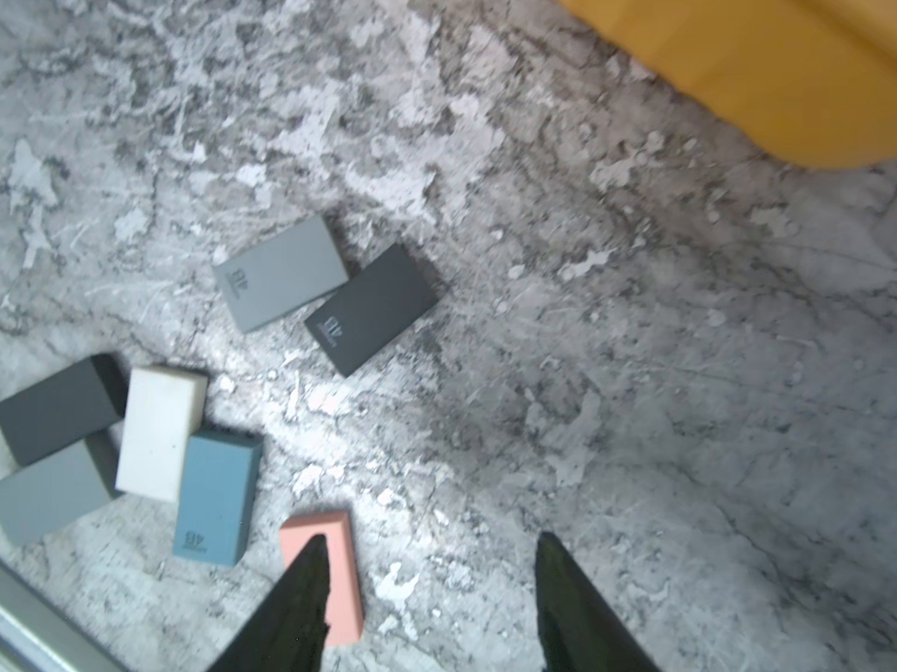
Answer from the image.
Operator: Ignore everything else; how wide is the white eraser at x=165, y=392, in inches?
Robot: About 1.0 inches.
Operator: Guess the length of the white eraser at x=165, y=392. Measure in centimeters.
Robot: Around 4.7 centimeters long.
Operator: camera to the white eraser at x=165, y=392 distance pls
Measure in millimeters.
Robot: The camera is 147 millimeters from the white eraser at x=165, y=392.
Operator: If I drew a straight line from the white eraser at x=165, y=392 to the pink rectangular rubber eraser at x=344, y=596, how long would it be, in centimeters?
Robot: Roughly 9.8 centimeters in a straight line.
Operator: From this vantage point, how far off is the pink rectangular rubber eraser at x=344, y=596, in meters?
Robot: About 0.148 meters.
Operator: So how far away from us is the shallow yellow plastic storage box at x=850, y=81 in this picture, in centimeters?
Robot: Close to 9.3 centimeters.
